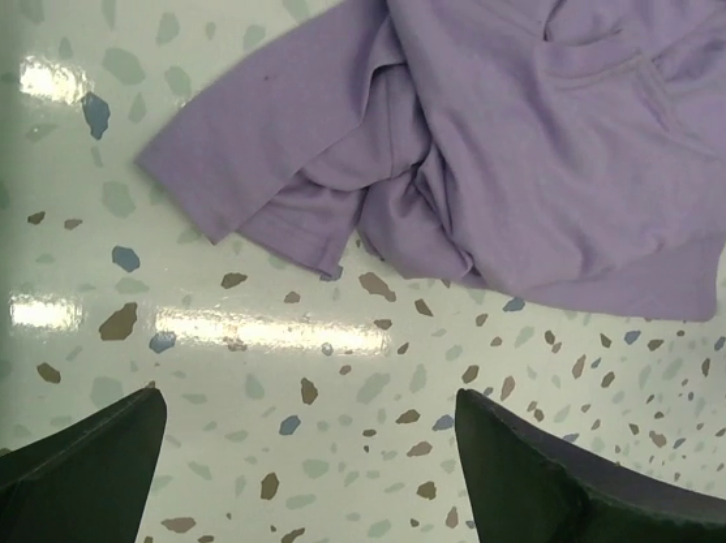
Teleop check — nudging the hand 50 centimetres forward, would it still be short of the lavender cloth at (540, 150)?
Nope
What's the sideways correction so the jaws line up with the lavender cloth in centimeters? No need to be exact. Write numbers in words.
Fourteen centimetres to the right
